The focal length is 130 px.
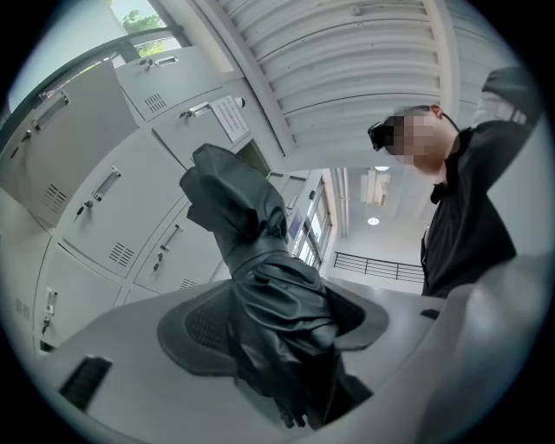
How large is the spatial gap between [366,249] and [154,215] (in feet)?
21.222

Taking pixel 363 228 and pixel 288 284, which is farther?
pixel 363 228

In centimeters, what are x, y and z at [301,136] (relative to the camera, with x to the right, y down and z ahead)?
(33.3, -113.5, 158.1)

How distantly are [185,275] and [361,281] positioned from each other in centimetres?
606.5

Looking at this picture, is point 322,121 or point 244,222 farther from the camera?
point 322,121

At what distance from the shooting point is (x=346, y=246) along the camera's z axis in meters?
5.483

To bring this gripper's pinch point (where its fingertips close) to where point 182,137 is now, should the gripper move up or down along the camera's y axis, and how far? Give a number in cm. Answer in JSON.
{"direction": "up", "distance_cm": 36.9}

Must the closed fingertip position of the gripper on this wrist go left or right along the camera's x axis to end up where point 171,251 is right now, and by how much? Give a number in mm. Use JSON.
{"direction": "left", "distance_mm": 404}

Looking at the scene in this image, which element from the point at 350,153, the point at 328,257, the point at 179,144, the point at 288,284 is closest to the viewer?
the point at 288,284

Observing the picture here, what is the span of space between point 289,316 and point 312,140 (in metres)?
1.916

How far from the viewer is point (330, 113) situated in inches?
45.75

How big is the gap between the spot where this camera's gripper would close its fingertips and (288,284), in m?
0.028

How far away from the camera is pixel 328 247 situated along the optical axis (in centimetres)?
519.2

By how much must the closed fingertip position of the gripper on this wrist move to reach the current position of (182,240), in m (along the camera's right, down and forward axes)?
(-0.375, 0.026, 0.334)

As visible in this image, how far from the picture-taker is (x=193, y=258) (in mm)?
486

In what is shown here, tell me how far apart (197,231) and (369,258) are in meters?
6.219

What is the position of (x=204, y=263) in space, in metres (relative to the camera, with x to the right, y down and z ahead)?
(-0.324, 0.192, 0.527)

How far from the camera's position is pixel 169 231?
0.401 m

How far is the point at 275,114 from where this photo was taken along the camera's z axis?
1319mm

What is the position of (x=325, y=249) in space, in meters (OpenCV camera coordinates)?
(2.027, 1.206, 5.170)

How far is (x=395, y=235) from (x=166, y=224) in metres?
7.140

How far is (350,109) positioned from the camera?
40.34 inches

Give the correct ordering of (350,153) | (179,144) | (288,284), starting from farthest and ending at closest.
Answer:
(350,153) > (179,144) > (288,284)

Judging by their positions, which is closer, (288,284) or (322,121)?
(288,284)

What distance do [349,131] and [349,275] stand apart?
17.748 feet

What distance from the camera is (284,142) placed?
161.1 cm

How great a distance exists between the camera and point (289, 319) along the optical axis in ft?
0.220
